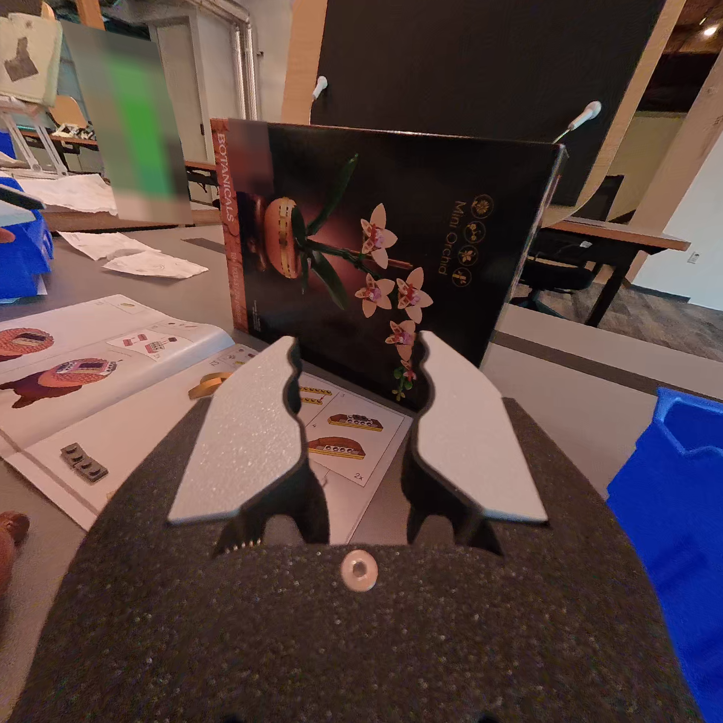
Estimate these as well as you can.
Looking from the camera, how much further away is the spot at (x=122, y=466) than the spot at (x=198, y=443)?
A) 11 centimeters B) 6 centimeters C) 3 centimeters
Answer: A)
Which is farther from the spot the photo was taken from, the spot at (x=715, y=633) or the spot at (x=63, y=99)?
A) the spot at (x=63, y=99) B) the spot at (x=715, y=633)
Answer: A)
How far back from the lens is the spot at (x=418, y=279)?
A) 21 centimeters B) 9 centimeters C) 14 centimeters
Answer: A)
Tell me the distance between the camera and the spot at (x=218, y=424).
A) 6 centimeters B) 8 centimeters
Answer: B)
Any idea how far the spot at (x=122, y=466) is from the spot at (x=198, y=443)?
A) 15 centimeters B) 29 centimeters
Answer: A)
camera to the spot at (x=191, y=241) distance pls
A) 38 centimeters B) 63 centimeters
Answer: B)
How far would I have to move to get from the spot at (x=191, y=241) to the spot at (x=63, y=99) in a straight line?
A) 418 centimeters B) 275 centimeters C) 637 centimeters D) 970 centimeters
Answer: A)
